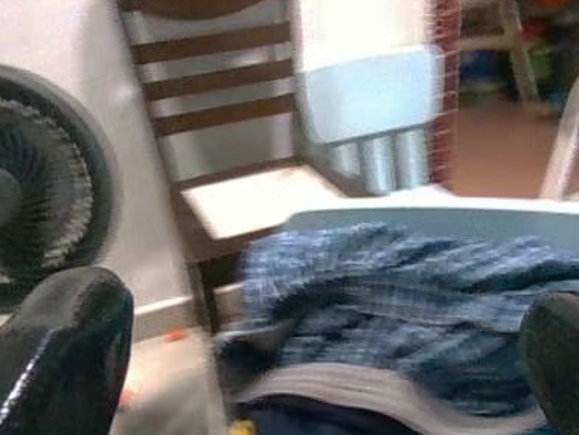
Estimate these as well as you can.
Subtracting the depth of the spot at (51, 414) from that of the spot at (500, 338) gives 319 millimetres.
The spot at (252, 371) is at a depth of 470 millimetres.
The photo places the spot at (299, 251) at a depth of 509 millimetres.
Of the pair the spot at (569, 183) and the spot at (552, 414), the one farther out is the spot at (569, 183).
From where the picture was taken, the spot at (296, 229) is about 707 millimetres away.
